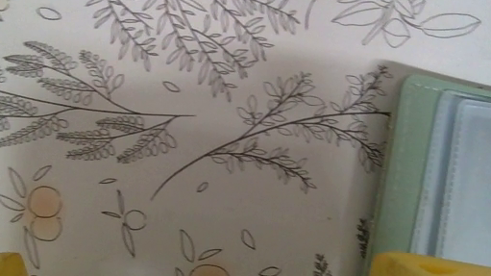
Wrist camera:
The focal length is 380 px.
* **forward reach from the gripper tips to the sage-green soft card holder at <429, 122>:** 4.3 cm
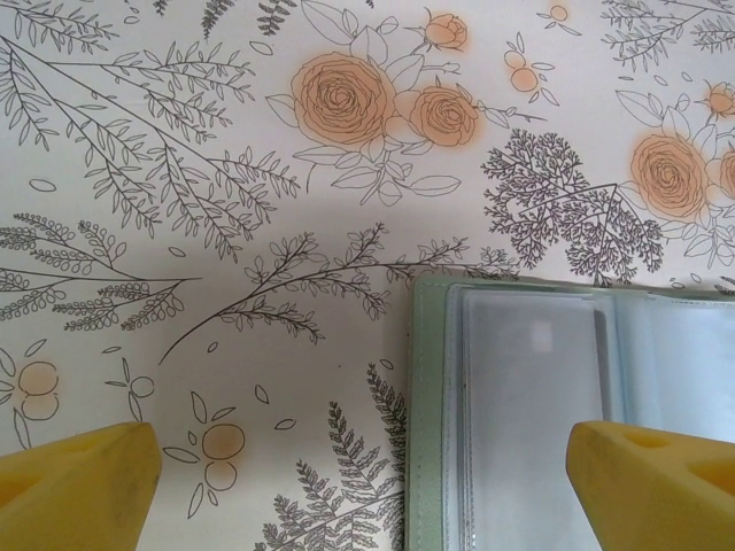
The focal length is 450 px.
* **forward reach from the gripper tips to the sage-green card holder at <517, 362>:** 5.6 cm
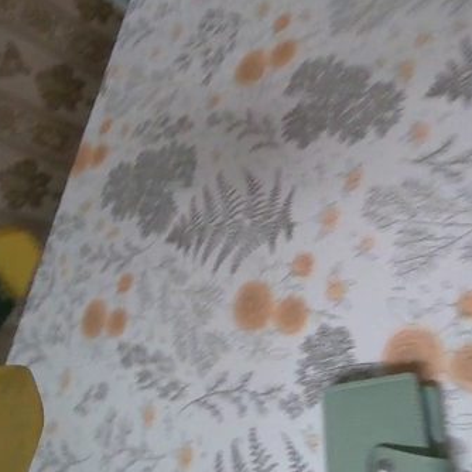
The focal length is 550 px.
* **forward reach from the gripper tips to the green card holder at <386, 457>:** 15.7 cm
